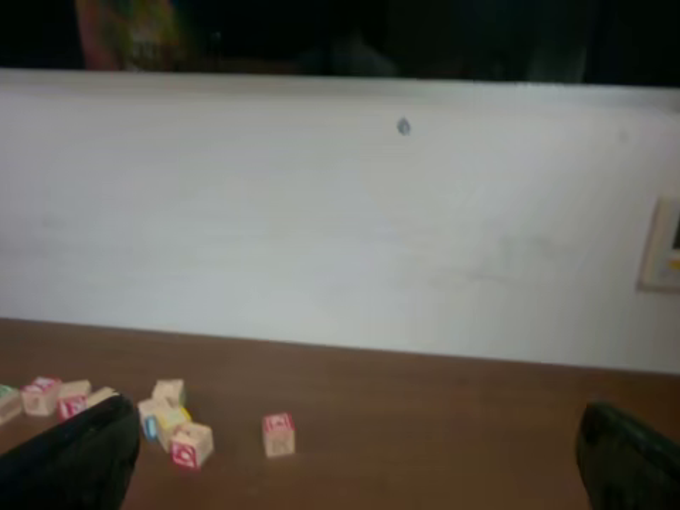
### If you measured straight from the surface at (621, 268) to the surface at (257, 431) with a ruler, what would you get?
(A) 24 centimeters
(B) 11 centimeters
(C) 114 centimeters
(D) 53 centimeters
(D) 53 centimeters

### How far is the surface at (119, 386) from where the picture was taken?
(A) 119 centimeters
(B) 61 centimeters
(B) 61 centimeters

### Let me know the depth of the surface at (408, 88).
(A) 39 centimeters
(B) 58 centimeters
(B) 58 centimeters

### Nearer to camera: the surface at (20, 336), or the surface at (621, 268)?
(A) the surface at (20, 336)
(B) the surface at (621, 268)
(B) the surface at (621, 268)

